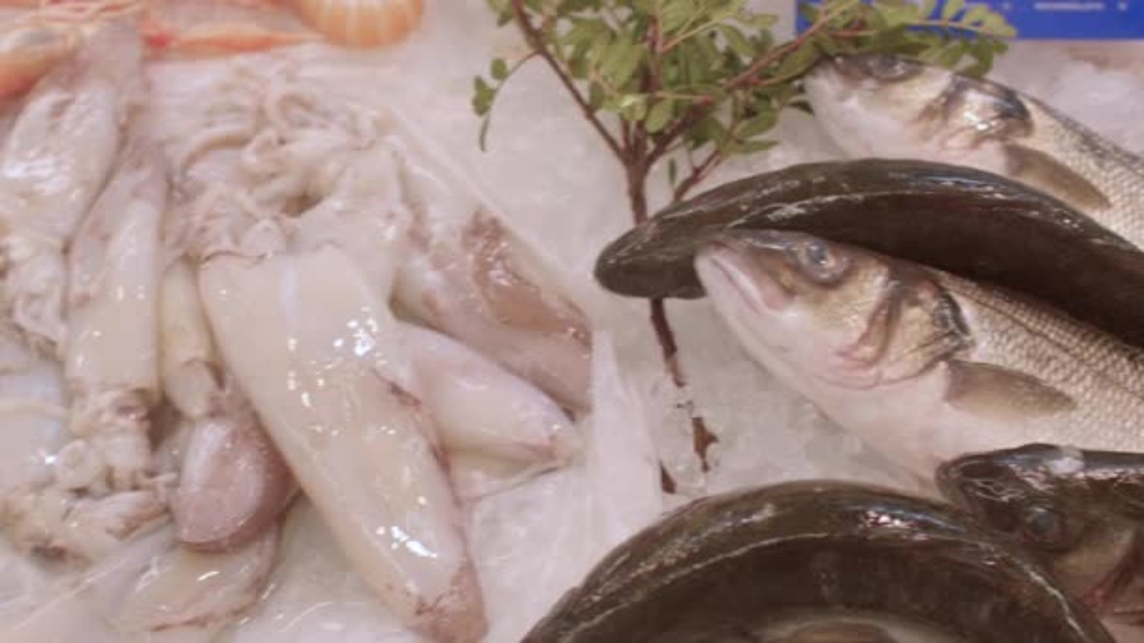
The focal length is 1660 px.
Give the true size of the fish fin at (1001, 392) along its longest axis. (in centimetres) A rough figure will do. 5 centimetres or so.
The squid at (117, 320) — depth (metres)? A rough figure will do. 0.70 metres, roughly.
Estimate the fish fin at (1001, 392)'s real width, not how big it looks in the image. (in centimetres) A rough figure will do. About 2 centimetres, judging by the image.
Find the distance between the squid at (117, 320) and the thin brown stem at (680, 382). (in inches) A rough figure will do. I'd say 10 inches.
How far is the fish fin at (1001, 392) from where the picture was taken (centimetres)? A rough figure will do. Somewhere near 67 centimetres.
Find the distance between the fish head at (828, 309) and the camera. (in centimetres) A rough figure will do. 66 centimetres, roughly.
